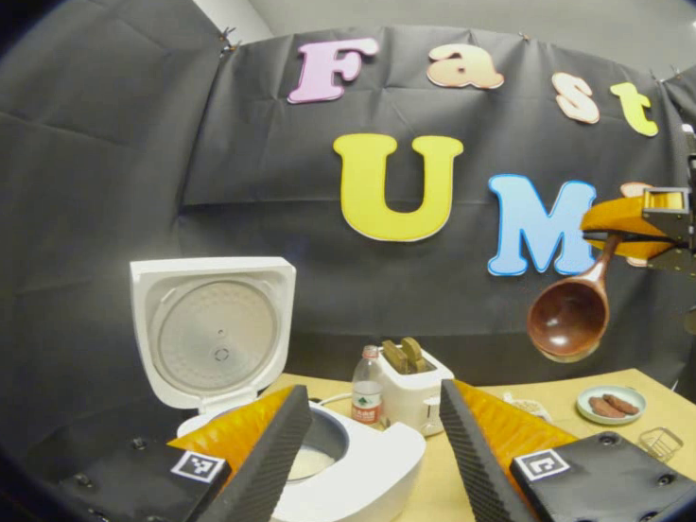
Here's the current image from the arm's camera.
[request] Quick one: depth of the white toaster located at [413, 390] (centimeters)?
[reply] From where the picture was taken, the white toaster located at [413, 390] is about 54.9 cm away.
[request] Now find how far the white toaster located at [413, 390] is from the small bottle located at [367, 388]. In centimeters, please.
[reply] Between the small bottle located at [367, 388] and the white toaster located at [413, 390], the distance is 10.8 cm.
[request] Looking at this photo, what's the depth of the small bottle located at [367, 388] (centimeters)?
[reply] In this image, the depth of the small bottle located at [367, 388] is roughly 60.5 cm.
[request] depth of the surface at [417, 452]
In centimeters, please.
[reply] The surface at [417, 452] sits 29.1 cm from the camera.
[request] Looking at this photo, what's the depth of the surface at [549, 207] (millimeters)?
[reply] Along the camera's viewing axis, the surface at [549, 207] is 741 mm out.
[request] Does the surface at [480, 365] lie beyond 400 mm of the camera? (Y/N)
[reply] Y
